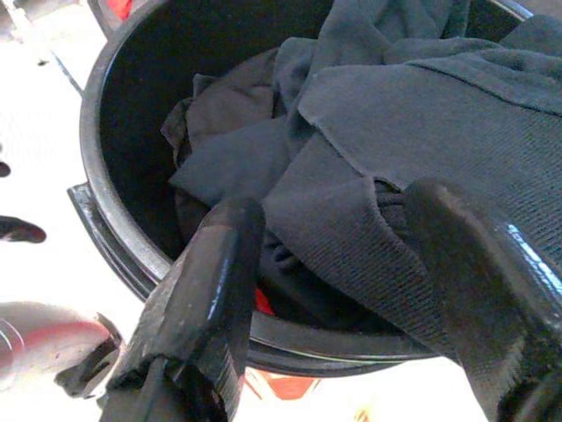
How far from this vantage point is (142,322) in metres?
0.062

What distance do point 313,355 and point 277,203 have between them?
0.066 metres

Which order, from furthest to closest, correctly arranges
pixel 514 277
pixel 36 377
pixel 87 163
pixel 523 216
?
pixel 36 377
pixel 87 163
pixel 523 216
pixel 514 277

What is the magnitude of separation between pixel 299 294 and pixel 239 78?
0.723 feet

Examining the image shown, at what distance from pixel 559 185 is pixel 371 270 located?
0.072m

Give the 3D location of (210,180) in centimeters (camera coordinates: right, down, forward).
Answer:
(-5.0, -1.9, 25.0)

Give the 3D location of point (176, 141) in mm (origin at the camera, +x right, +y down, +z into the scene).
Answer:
(-88, -55, 297)

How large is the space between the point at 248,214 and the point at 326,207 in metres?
0.062

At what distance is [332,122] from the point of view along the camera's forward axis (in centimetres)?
17.0

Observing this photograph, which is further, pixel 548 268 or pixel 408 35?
pixel 408 35

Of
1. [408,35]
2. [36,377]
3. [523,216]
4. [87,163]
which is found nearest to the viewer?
[523,216]

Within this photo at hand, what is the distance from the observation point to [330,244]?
0.134 metres

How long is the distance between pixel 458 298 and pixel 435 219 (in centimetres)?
1.9

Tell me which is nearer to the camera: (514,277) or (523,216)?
(514,277)

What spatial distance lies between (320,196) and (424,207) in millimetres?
57

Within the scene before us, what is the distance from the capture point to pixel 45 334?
0.357 m

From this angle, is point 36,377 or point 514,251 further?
point 36,377

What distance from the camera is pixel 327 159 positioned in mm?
161

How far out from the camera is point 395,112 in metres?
0.160

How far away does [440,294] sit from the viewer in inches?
3.44

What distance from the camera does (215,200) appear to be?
0.245 meters

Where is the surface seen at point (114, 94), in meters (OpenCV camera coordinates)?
(-0.104, -0.070, 0.219)

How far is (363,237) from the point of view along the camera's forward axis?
125 mm
